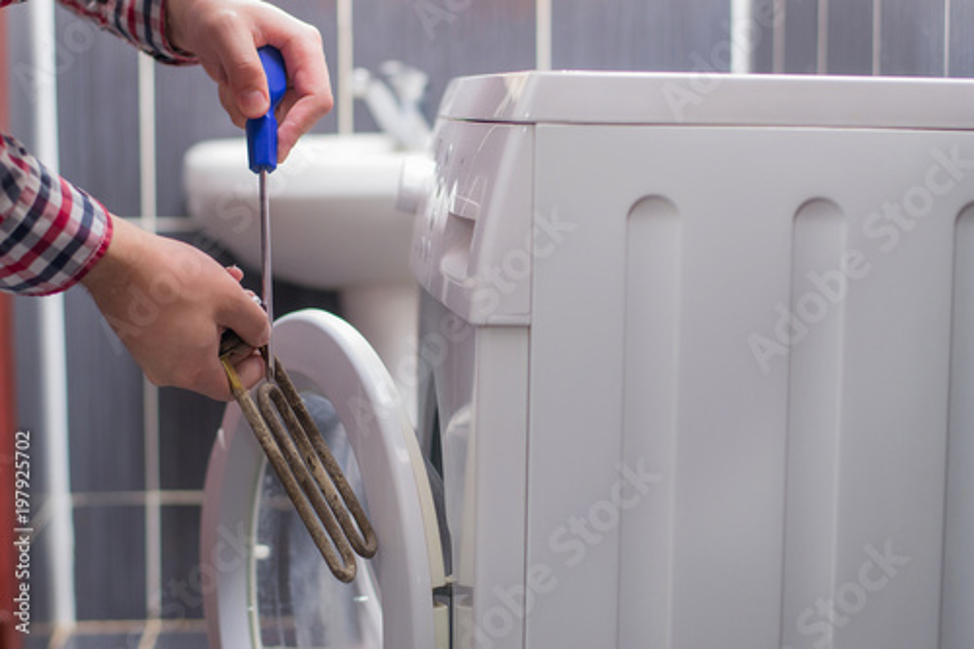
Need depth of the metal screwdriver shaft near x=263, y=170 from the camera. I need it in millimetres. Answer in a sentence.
The depth at the metal screwdriver shaft near x=263, y=170 is 1127 millimetres.
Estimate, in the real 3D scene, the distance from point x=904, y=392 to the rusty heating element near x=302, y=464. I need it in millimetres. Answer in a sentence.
The distance of point x=904, y=392 from the rusty heating element near x=302, y=464 is about 397 millimetres.
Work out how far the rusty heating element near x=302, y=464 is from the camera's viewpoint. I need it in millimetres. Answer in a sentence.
The rusty heating element near x=302, y=464 has a depth from the camera of 1139 millimetres.
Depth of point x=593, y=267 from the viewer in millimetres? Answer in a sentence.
The estimated depth of point x=593, y=267 from the camera is 1061 millimetres.
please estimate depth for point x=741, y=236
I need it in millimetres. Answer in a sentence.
Point x=741, y=236 has a depth from the camera of 1067 millimetres.
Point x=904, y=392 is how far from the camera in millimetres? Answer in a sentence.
Point x=904, y=392 has a depth from the camera of 1084 millimetres.
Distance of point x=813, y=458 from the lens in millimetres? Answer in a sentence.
Judging by eye, point x=813, y=458 is 1087 millimetres from the camera.
